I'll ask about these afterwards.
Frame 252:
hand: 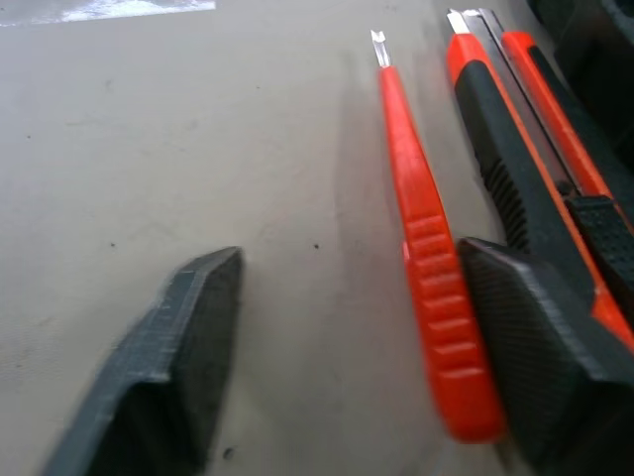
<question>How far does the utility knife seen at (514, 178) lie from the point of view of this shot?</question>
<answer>10.0 cm</answer>
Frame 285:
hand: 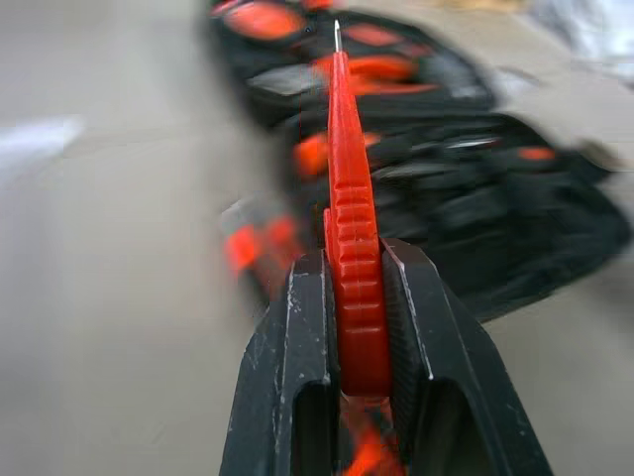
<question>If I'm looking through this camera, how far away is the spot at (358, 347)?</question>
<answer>7.3 cm</answer>
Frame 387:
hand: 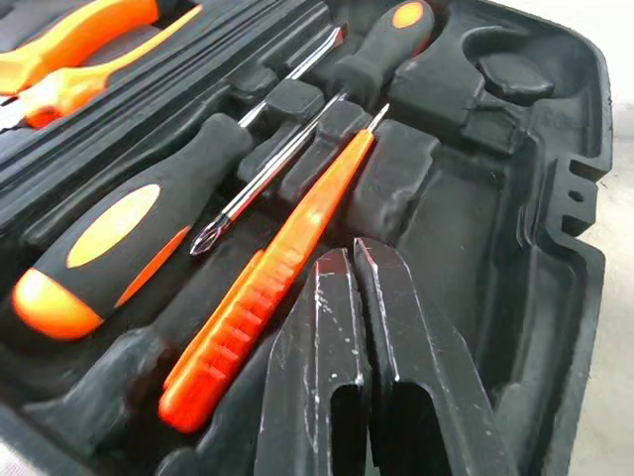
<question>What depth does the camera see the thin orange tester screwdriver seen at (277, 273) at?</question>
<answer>10.1 cm</answer>
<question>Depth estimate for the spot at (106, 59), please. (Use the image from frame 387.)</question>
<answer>15.3 cm</answer>
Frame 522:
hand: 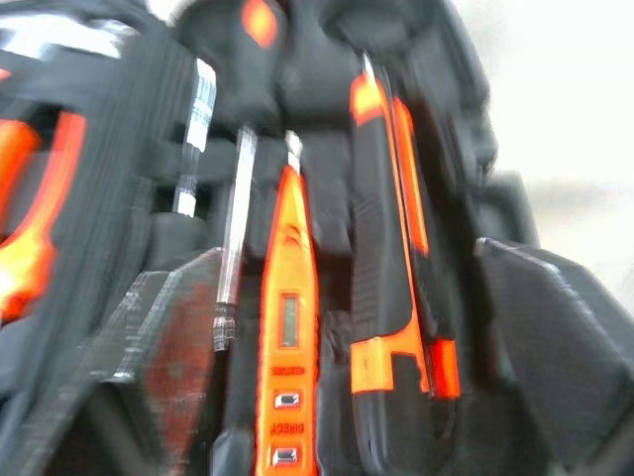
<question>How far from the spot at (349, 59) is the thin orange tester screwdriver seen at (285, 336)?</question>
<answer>13.1 cm</answer>
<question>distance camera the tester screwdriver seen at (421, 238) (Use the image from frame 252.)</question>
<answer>9.7 cm</answer>
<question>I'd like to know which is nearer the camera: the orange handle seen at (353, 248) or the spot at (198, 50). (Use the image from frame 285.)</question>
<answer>the orange handle seen at (353, 248)</answer>
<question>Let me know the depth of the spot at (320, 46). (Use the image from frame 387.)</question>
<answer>17.7 cm</answer>
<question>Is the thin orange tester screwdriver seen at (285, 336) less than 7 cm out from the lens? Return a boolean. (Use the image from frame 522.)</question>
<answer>false</answer>
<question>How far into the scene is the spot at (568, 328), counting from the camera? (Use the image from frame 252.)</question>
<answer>6.0 cm</answer>
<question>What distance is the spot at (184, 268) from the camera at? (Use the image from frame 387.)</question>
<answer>11.5 cm</answer>
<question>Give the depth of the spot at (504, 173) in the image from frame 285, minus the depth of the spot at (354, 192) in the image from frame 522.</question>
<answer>12.9 cm</answer>
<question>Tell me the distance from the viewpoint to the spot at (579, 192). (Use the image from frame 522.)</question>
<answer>15.7 cm</answer>
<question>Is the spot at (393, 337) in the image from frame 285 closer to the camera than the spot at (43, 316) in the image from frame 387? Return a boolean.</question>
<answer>true</answer>
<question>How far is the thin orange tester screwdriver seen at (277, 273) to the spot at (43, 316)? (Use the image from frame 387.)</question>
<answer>5.7 cm</answer>
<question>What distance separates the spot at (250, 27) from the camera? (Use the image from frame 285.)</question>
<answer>26.4 cm</answer>
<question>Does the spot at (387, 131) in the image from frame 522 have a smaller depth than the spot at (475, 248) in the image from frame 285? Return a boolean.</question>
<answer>true</answer>
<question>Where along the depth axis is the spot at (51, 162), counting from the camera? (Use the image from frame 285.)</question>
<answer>17.6 cm</answer>
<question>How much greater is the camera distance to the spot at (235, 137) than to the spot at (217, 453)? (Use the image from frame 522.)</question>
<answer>6.0 cm</answer>
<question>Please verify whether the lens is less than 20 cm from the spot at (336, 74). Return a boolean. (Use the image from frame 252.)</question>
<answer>true</answer>
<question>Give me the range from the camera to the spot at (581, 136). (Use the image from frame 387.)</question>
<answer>14.4 cm</answer>
